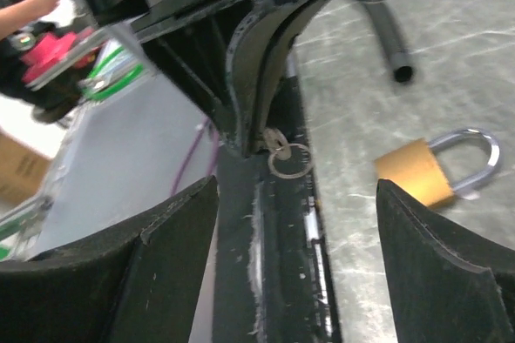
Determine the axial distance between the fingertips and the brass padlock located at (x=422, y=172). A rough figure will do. 0.10 m
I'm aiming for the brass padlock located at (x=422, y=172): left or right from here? right
